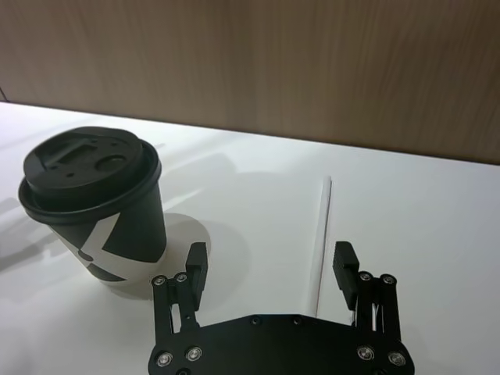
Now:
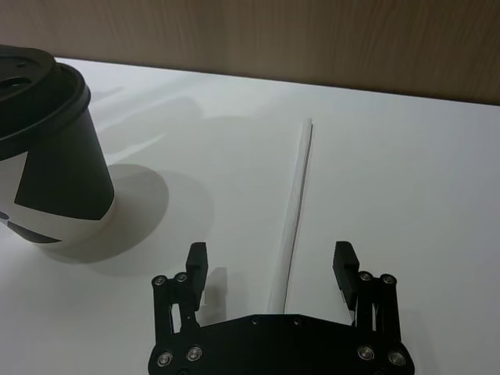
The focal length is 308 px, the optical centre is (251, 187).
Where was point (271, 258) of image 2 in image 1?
[300, 300]
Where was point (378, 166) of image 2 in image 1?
[390, 220]
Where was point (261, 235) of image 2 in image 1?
[290, 279]
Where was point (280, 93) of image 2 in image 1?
[302, 151]
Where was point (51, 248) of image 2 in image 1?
[115, 286]
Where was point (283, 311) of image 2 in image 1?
hidden
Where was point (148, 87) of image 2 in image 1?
[187, 144]
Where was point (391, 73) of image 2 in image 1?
[400, 136]
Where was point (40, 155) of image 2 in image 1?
[127, 214]
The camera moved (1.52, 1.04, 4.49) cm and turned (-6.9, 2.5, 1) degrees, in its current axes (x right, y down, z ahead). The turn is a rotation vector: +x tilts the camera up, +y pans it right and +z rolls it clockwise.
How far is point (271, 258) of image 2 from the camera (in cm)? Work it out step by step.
Match in image 1: (300, 300)
Lens distortion: small
With the camera's turn undone = (300, 300) rotated by (6.9, -2.5, -1) degrees = (286, 258)
Shift in x = 286 - 271 = 15 px
Pixels from centre = 286 - 251 = 35 px
Depth = (focal length * move right - pixels from centre * move ahead) / shift = (308 * 1.52 - 35 * 4.49) / 15 = (468.16 - 157.15) / 15 = 311.01 / 15 = 20.7 cm
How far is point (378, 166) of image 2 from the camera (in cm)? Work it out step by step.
Match in image 1: (390, 220)
Lens distortion: small
With the camera's turn undone = (390, 220) rotated by (6.9, -2.5, -1) degrees = (374, 180)
Shift in y = 180 - 166 = 14 px
Pixels from centre = 180 - 187 = -7 px
Depth = (focal length * move down - pixels from centre * move ahead) / shift = (308 * 1.04 - (-7) * 4.49) / 14 = (320.32 - (-31.43)) / 14 = 351.75 / 14 = 25.1 cm
